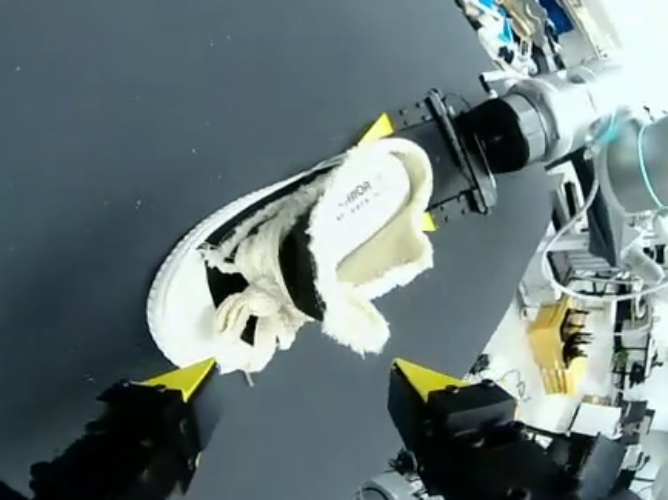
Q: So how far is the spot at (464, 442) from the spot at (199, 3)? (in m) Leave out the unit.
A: 0.360
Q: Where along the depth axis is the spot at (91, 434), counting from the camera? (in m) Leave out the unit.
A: 0.049
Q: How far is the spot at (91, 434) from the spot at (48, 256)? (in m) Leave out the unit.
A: 0.191
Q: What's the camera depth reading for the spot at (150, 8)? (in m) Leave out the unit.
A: 0.201
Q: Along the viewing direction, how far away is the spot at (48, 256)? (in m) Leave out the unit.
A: 0.165
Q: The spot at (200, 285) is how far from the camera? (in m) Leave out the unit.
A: 0.182
